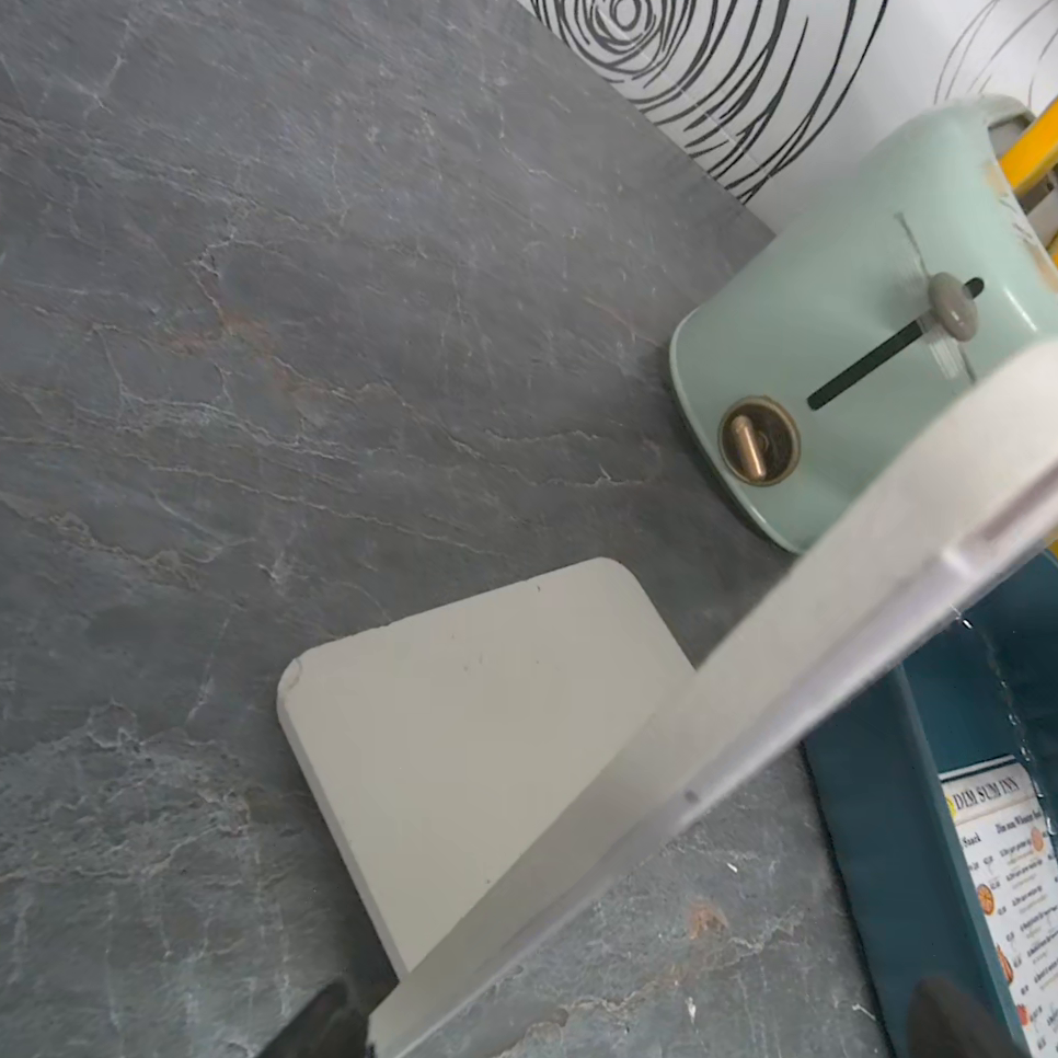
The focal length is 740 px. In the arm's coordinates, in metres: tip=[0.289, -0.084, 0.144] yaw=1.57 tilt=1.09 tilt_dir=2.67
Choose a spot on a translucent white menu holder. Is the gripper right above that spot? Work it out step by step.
Translucent white menu holder: at (513, 744)
Where the gripper would land: (289, 967)
Error right in the picture ~ 0.059 m
Error up in the picture ~ 0.062 m
Picture right, in the arm's axes = (cos(yaw), sin(yaw)) = (cos(1.57), sin(1.57)) = (0.001, 1.000)
Picture up, in the arm's axes = (-sin(yaw), cos(yaw)) = (-1.000, 0.001)
Move = error right * picture right + error up * picture up = 0.059 * (0.001, 1.000) + 0.062 * (-1.000, 0.001) = (-0.062, 0.059) m
New position = tip + move = (0.289, -0.084) + (-0.062, 0.059) = (0.227, -0.025) m
Length of the move = sqrt((-0.062)**2 + 0.059**2) = 0.086 m
Lined up (within 0.02 m)? 0.086 >= 0.02, so no
